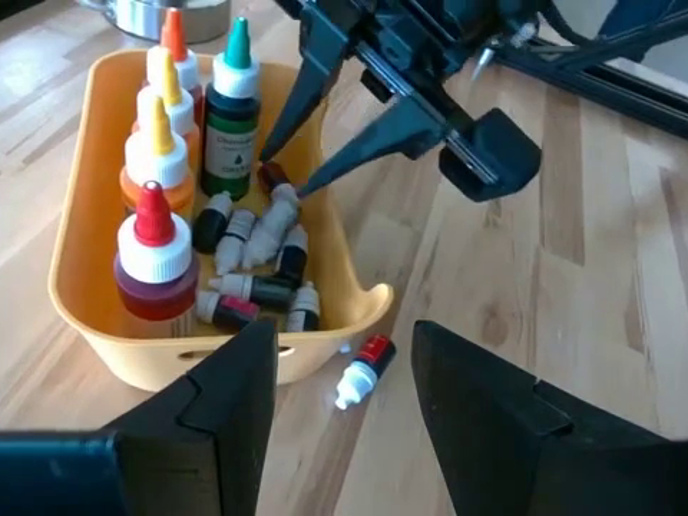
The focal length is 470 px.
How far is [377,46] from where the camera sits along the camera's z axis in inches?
9.53

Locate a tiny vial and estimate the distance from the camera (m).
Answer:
(274,178), 0.322 m

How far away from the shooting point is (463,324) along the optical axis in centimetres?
31.8

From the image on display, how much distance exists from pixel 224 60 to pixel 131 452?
0.836 ft

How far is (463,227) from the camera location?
0.38 metres

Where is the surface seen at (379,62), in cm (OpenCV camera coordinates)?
(1.8, -10.2, 24.3)

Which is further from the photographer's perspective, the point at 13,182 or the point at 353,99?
the point at 353,99

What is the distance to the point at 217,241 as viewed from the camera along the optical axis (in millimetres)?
283

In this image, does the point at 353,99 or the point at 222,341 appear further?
the point at 353,99

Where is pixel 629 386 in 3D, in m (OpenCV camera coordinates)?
(0.192, 0.087, 0.324)

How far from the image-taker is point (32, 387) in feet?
0.72

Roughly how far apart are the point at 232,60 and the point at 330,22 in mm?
58

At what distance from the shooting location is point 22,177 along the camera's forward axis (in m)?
0.29

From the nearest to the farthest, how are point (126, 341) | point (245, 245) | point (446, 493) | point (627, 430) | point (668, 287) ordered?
point (627, 430) → point (126, 341) → point (446, 493) → point (245, 245) → point (668, 287)

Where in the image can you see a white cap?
(360, 369)

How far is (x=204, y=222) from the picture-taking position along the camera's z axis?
0.28 meters

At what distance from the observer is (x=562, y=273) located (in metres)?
0.38

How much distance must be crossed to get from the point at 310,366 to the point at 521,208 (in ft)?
0.88
